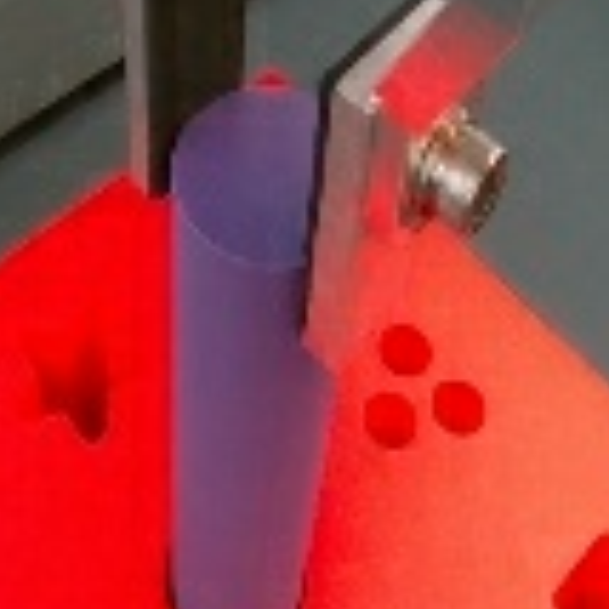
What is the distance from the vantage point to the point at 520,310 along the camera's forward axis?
0.27m

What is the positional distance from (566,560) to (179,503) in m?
0.10

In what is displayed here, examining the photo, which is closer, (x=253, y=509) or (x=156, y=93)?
(x=156, y=93)

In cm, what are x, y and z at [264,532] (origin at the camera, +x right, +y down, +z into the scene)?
(-0.8, 3.5, 18.0)

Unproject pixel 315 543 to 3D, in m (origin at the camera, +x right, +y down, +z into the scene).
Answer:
(0.003, 0.046, 0.226)

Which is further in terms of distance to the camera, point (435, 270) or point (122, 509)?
point (435, 270)

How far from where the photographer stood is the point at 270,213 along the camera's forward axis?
5.65 inches

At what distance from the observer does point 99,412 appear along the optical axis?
0.28m

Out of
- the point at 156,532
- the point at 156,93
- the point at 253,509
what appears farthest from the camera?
the point at 156,532

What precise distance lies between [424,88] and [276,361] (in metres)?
0.05

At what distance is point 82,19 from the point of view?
0.38 m

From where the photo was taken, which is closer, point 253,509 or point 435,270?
point 253,509

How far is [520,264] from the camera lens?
0.35 meters

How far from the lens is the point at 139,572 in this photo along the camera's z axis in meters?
0.22

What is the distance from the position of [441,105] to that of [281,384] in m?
0.05

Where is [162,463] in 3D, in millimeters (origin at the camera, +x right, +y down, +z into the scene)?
(-38, 32, 234)

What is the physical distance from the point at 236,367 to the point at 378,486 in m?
0.10

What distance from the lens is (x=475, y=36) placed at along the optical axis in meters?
0.11

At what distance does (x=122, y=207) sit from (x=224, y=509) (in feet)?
0.41

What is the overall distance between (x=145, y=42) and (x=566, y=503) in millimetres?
155

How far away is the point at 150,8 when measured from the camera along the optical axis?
0.14 meters

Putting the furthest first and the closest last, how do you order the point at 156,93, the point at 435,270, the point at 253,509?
the point at 435,270, the point at 253,509, the point at 156,93

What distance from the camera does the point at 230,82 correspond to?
0.519 feet
